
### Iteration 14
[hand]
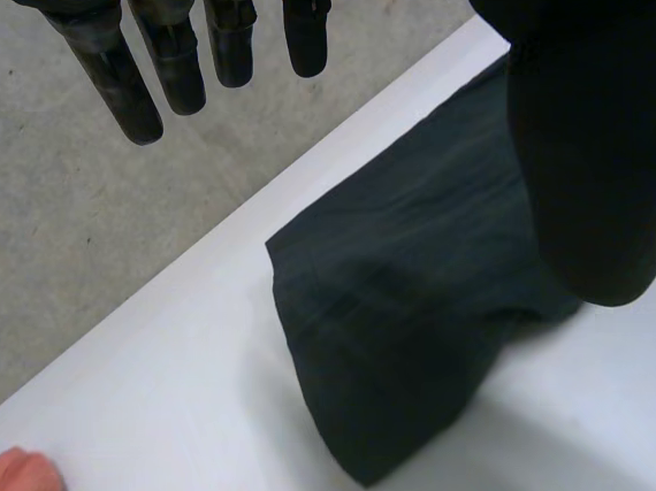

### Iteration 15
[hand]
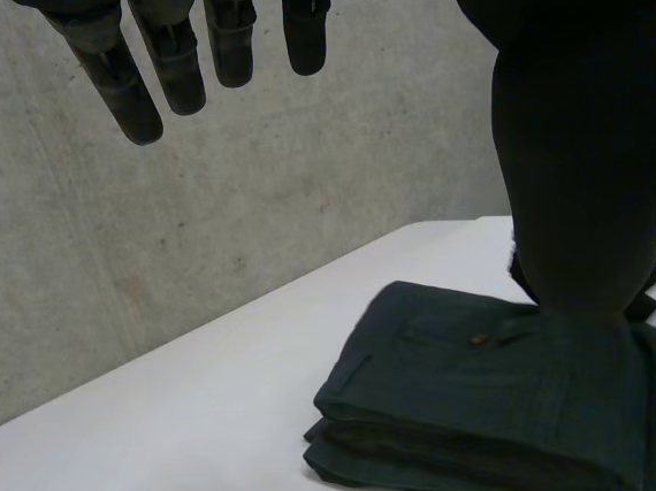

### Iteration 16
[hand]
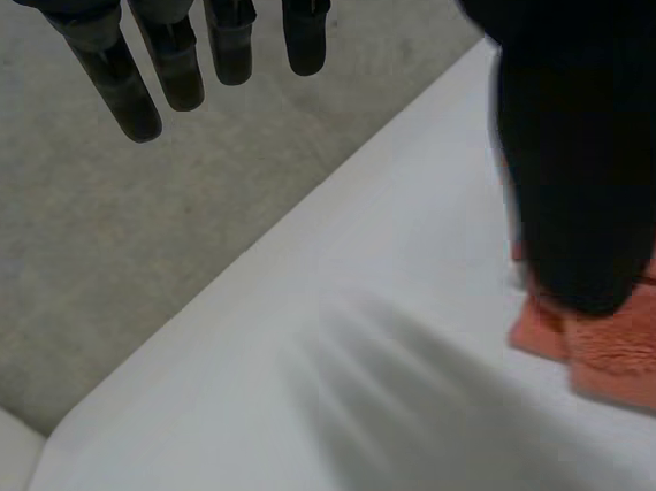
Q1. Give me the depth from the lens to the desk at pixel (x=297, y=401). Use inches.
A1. ~12.0 inches

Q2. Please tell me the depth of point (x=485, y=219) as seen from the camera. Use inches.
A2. ~13.0 inches

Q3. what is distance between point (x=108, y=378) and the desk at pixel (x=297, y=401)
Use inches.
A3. ~17.1 inches

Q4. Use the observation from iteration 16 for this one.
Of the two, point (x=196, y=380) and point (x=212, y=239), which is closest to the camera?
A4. point (x=196, y=380)

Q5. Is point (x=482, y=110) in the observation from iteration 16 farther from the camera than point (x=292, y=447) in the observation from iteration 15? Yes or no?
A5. yes

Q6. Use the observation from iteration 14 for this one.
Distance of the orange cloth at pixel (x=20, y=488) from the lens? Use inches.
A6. ~12.4 inches

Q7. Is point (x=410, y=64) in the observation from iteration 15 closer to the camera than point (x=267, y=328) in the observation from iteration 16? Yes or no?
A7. no

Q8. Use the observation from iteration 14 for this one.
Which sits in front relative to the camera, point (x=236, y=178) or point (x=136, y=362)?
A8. point (x=136, y=362)

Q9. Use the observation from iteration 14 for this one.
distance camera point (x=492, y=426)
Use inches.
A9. ~7.5 inches

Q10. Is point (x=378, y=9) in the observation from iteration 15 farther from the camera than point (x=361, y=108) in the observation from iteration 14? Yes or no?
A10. yes

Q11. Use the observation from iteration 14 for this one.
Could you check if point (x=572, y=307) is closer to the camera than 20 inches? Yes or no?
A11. yes

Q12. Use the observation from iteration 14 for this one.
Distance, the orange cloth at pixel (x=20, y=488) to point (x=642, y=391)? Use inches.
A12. ~15.1 inches

